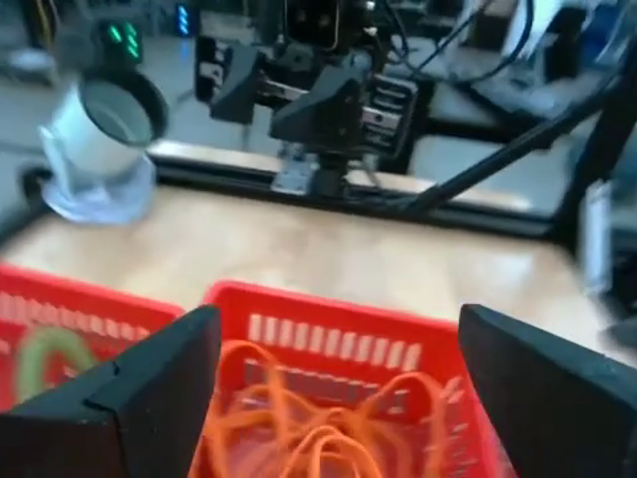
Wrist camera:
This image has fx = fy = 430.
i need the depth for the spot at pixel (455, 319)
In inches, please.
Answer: 19.1
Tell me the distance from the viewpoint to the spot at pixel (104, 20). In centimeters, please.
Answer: 428.6
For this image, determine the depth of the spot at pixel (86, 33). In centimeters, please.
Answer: 409.5
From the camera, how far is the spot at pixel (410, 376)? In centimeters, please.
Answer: 18.0
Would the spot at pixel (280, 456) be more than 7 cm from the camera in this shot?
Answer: yep
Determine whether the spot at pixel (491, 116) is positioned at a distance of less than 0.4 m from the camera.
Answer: nope
